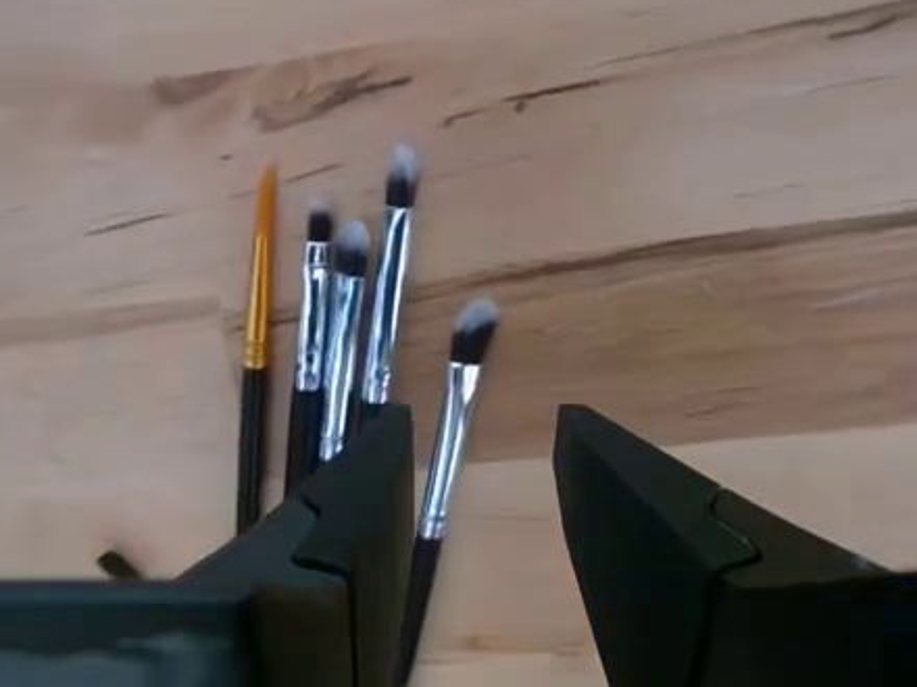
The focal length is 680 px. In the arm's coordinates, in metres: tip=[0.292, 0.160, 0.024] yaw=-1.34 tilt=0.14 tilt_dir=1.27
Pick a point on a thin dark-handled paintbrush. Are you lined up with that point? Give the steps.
Thin dark-handled paintbrush: pixel (474, 325)
Spot straight below the gripper: (500, 360)
Offset right in the image ~ -0.006 m
Offset up in the image ~ 0.006 m
Image right, in the arm's axes = (cos(yaw), sin(yaw)) = (cos(-1.34), sin(-1.34)) = (0.229, -0.973)
Image up, in the arm's axes = (-sin(yaw), cos(yaw)) = (0.973, 0.229)
Move = offset right * image right + offset up * image up = -0.006 * (0.229, -0.973) + 0.006 * (0.973, 0.229) = (0.004, 0.007) m
New position = tip + move = (0.292, 0.160) + (0.004, 0.007) = (0.296, 0.167) m
Length of the move = sqrt(0.004**2 + 0.007**2) = 0.008 m
Lined up (within 0.02 m)? 0.008 < 0.02, so yes
